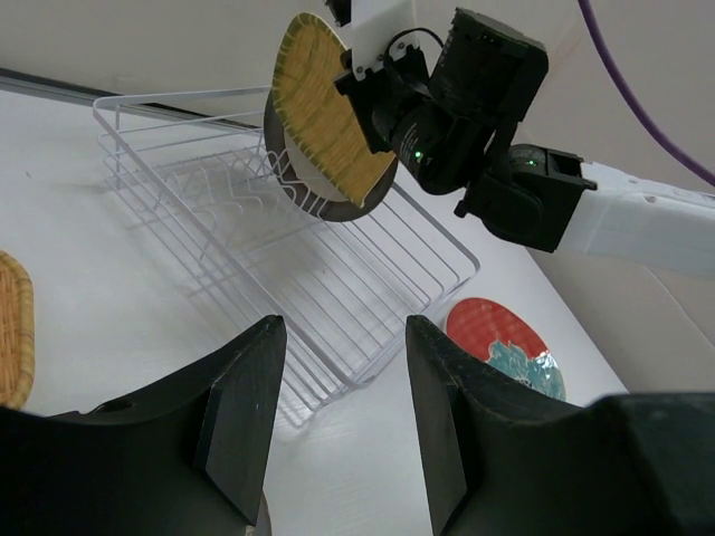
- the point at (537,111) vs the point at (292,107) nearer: The point at (292,107).
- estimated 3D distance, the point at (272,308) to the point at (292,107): 25.8 cm.
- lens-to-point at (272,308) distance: 51.6 cm.
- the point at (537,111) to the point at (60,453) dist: 107.6 cm.
